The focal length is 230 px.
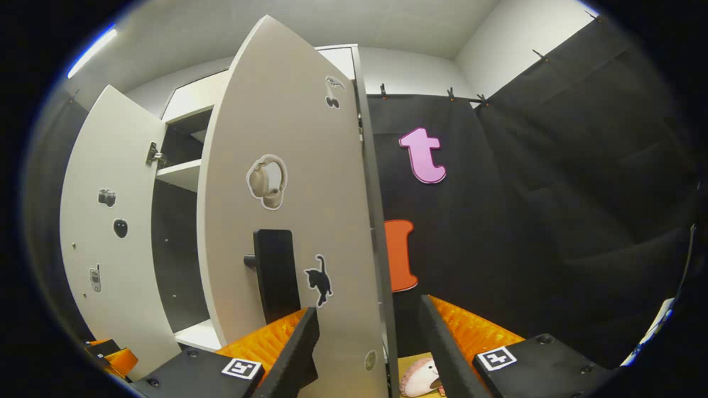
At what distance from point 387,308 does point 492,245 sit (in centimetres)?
76.3

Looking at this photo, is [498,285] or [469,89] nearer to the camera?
[498,285]

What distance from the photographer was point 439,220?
0.879m

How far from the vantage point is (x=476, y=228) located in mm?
861

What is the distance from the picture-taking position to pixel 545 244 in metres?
0.645

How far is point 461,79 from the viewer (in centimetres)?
161.4

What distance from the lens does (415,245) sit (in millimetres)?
862

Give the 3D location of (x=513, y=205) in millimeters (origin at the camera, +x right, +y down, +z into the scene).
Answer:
(714, 25, 830)

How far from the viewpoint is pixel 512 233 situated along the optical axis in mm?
837

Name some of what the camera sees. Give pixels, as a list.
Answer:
- dark handle (274, 273)

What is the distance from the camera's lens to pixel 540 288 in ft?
2.040

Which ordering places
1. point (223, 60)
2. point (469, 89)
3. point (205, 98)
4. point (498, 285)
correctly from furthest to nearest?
1. point (469, 89)
2. point (223, 60)
3. point (498, 285)
4. point (205, 98)

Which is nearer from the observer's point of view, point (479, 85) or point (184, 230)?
point (184, 230)

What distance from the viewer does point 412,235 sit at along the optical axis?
2.852 feet

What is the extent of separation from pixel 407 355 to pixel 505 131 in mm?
1262

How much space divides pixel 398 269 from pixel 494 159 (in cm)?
73.7

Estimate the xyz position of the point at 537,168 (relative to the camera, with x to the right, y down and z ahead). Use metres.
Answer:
(0.751, -0.153, 0.698)

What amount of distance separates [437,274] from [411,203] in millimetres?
351
